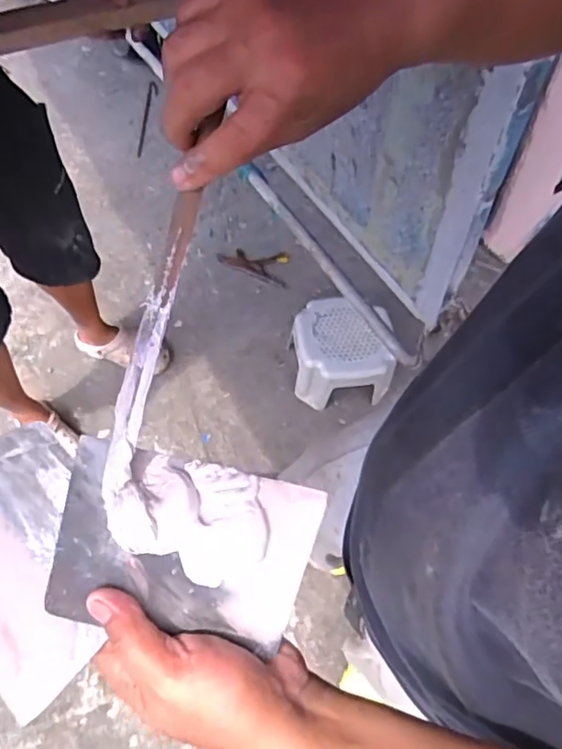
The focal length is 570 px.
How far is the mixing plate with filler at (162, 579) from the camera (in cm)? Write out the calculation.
Edge pixels: (61, 522), (301, 581)
True size ≈ 13.6 cm
Size in the image = √((301 − 61)² + (581 − 522)²) = 247 px
Depth = focal length × true size / size in the image = 570 × 13.6 / 247 = 31.4 cm
